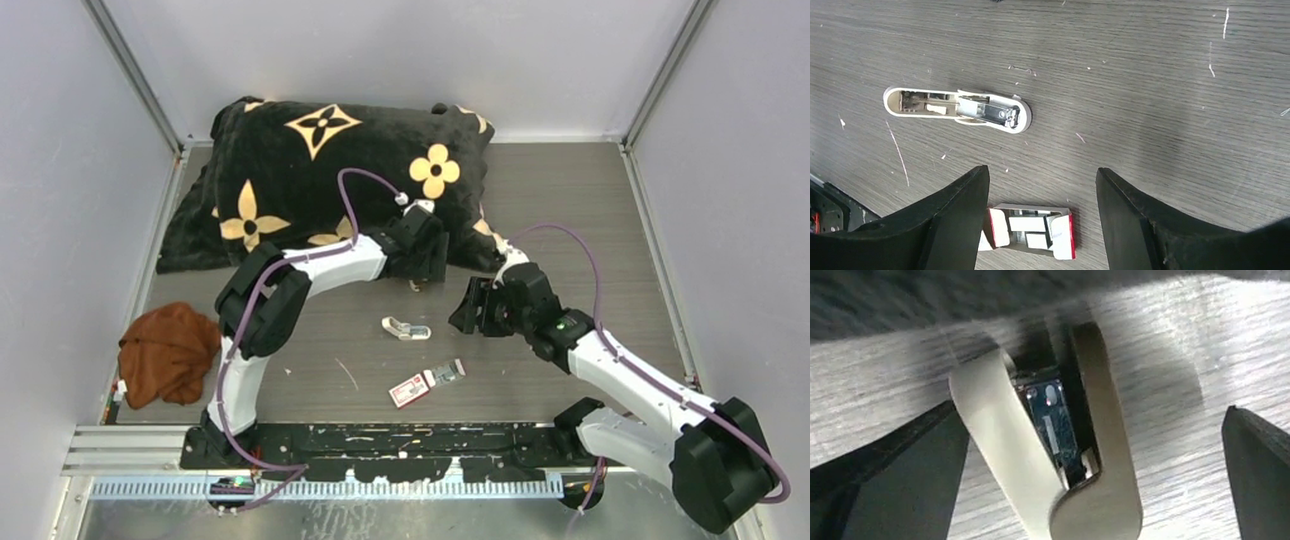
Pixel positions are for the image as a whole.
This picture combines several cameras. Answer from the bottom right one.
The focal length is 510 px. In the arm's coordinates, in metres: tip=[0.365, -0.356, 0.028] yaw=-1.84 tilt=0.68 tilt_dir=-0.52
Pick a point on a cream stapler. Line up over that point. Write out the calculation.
Cream stapler: pixel (1063, 457)
Spot straight below the gripper: (1093, 413)
Gap right in the picture ~ -0.011 m
Gap up in the picture ~ -0.010 m
Picture right, in the arm's axes = (cos(yaw), sin(yaw)) = (cos(-1.84), sin(-1.84)) = (-0.266, -0.964)
Picture up, in the arm's axes = (-sin(yaw), cos(yaw)) = (0.964, -0.266)
Move = gap right * picture right + gap up * picture up = -0.011 * (-0.266, -0.964) + (-0.010) * (0.964, -0.266) = (-0.007, 0.013) m
Target = tip + move = (0.365, -0.356) + (-0.007, 0.013) = (0.358, -0.343) m
Distance to move = sqrt((-0.007)**2 + 0.013**2) = 0.015 m
Lined up to begin with (within 0.02 m)? 0.015 < 0.02, so yes
